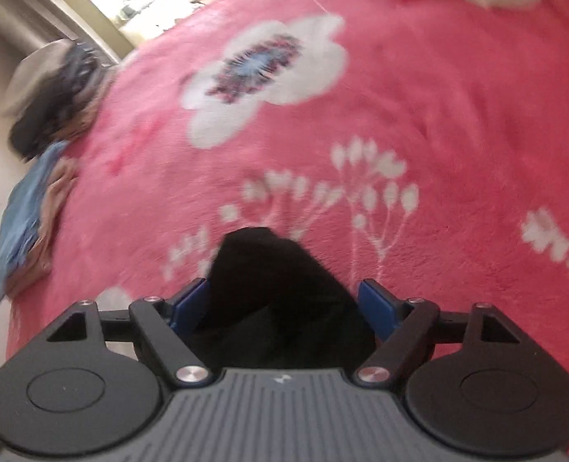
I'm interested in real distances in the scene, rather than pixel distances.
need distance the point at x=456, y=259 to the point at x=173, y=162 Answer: 25.5 cm
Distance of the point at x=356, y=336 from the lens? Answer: 12.7 cm
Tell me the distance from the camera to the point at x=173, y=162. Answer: 28.3 cm
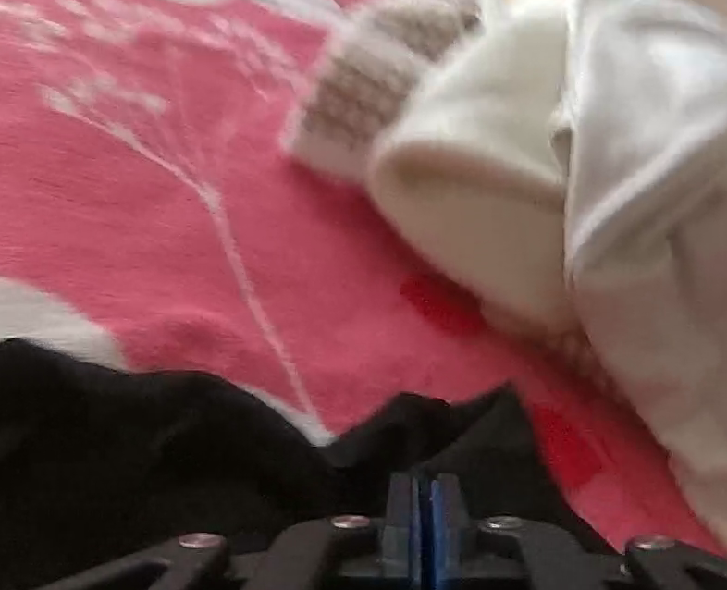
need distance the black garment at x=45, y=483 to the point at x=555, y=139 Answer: 24.5 cm
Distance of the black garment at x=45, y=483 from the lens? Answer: 16.7 cm
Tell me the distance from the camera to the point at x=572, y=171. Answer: 28.6 cm
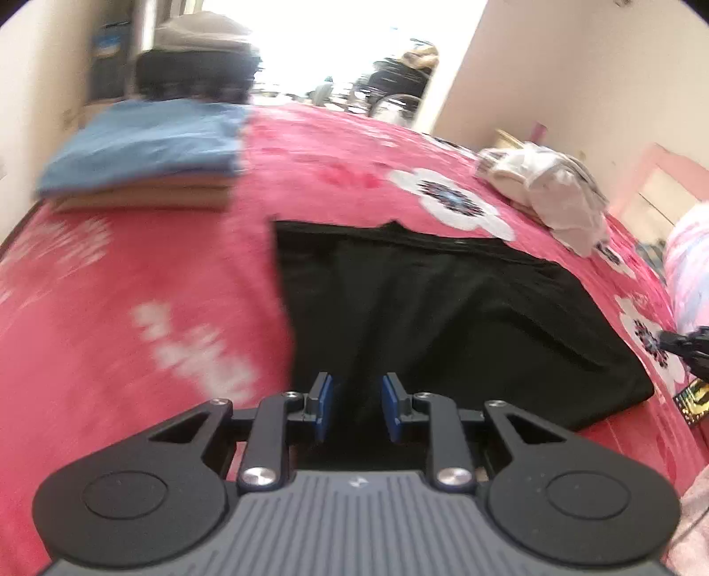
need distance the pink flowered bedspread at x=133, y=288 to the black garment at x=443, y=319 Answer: 26.9 cm
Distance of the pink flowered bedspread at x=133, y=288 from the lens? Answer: 21.6 cm
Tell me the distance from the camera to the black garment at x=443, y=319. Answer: 30.0 cm
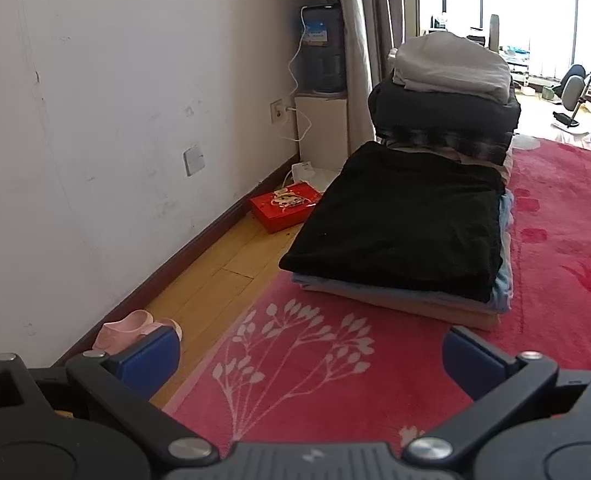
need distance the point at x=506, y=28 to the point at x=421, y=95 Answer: 282.7 cm
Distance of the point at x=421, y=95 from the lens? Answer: 67.0 cm
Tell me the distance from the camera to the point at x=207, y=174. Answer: 137.3 cm
